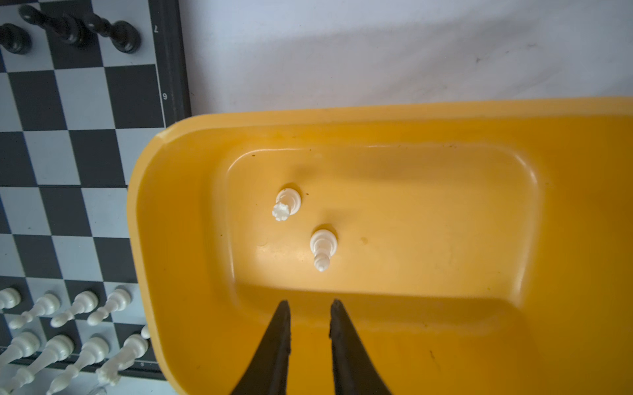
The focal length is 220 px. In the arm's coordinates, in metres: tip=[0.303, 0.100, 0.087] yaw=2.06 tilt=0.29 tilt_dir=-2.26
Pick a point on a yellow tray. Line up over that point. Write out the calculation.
Yellow tray: pixel (473, 202)
Going straight down, the gripper lands at: (314, 257)
Offset right in the picture ≈ 0.105 m
Offset up in the picture ≈ 0.029 m
Picture right, in the arm's axes = (cos(yaw), sin(yaw)) = (cos(2.06), sin(2.06)) = (-0.470, 0.883)
Picture up, in the arm's axes = (-sin(yaw), cos(yaw)) = (-0.883, -0.470)
Move = offset right × picture right + offset up × picture up = 0.105 × (-0.470, 0.883) + 0.029 × (-0.883, -0.470) = (-0.075, 0.079) m
Goal = tip + move = (0.303, 0.100) + (-0.075, 0.079) = (0.228, 0.179) m
Distance to move = √((-0.075)² + 0.079²) = 0.109 m
Already lined up (within 0.02 m)? 0.109 ≥ 0.02, so no
